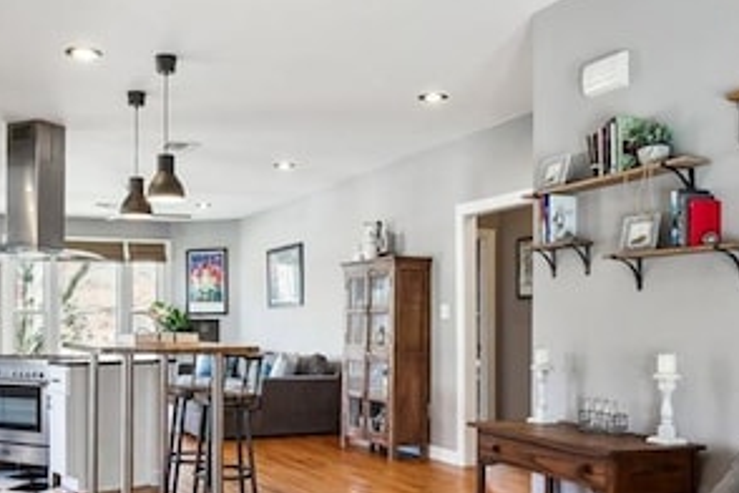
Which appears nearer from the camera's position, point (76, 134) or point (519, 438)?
point (519, 438)

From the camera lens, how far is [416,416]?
6.99m

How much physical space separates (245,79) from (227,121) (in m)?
1.08

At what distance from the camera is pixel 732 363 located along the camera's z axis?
10.3ft

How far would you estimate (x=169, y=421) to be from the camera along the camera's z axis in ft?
18.1

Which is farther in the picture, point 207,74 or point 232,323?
point 232,323

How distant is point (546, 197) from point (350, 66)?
160cm

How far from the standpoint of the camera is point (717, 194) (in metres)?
3.23

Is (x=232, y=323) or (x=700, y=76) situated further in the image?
(x=232, y=323)

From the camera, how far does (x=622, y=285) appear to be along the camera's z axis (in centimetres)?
363

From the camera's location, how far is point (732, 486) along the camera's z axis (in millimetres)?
2555

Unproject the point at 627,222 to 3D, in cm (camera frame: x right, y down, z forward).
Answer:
(102, -8, 348)

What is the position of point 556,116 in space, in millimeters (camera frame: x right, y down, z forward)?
(851, -588, 4021)

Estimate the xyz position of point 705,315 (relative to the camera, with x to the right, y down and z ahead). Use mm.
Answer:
(1249, 274, 3251)

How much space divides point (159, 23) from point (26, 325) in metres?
7.37

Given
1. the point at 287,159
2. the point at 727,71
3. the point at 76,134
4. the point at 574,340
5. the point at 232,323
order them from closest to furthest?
the point at 727,71 < the point at 574,340 < the point at 76,134 < the point at 287,159 < the point at 232,323

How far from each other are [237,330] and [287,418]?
3446 mm

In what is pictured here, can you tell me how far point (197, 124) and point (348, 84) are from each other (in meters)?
1.47

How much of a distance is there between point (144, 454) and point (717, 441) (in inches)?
142

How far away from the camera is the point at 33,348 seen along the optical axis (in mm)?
10210

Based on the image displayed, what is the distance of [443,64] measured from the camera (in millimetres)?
4915

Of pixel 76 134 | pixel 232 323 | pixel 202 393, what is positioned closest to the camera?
pixel 202 393

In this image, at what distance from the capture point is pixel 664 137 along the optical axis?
3.39 metres
